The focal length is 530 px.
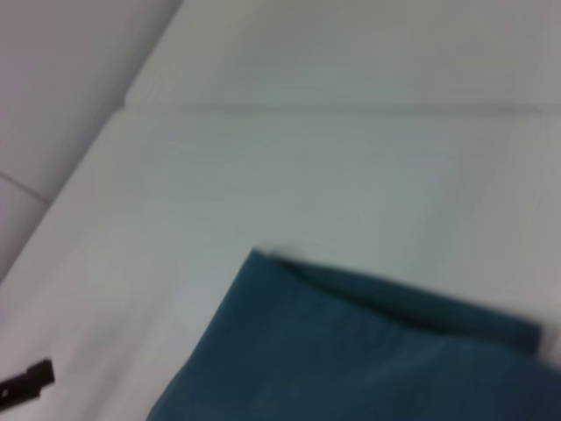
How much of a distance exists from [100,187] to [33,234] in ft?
0.406

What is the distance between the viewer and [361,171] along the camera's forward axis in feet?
1.401

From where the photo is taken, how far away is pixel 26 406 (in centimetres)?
53.1

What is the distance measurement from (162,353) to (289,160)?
20.3 cm

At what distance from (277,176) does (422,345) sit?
0.709 ft

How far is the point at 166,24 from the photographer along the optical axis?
32.59 inches

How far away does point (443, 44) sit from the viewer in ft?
1.469

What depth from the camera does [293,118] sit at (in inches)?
20.25

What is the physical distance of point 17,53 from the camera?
27.31 inches

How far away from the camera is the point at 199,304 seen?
46.0cm

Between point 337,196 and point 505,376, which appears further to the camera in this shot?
point 337,196

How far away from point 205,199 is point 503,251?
0.978 ft

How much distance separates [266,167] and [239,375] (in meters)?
0.196

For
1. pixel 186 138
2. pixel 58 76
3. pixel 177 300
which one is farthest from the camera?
pixel 58 76

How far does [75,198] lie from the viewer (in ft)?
2.268

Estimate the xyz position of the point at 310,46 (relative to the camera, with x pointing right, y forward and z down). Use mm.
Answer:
(26, 559, -174)

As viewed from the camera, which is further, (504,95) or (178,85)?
(178,85)

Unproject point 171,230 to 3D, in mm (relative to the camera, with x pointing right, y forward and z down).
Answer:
(-116, 538, 18)

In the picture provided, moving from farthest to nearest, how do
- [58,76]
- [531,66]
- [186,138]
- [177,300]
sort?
[58,76] > [186,138] > [177,300] > [531,66]

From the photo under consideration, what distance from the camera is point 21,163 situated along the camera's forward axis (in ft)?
2.372

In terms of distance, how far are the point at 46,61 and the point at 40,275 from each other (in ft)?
0.954

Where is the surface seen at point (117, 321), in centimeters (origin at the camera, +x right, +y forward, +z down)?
(-16.3, 51.5, 10.5)
